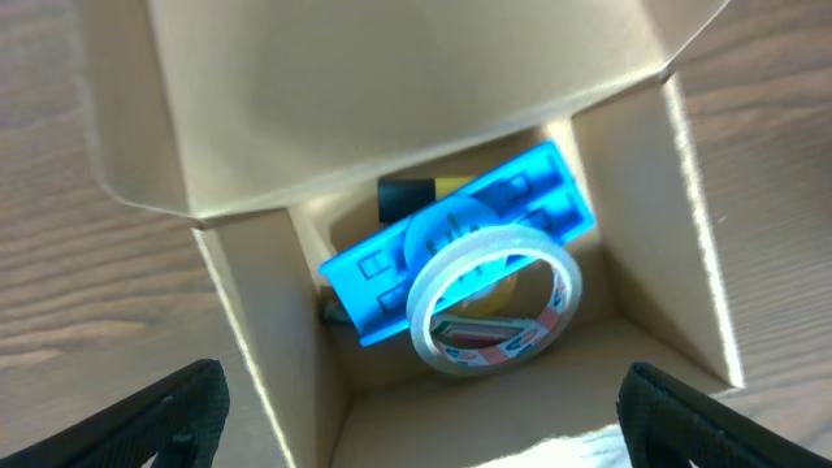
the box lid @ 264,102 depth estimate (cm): 16.4
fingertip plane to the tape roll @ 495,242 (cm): 10.5
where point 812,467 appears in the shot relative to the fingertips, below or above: below
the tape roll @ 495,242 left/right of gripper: right
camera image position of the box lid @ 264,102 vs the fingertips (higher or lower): higher
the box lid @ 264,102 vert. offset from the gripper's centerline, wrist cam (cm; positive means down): -4.7
